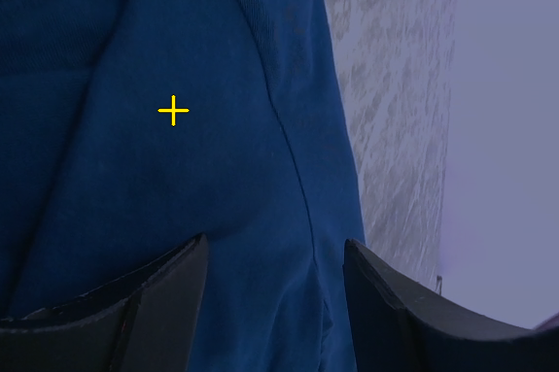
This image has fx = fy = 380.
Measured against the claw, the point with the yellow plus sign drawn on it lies left.
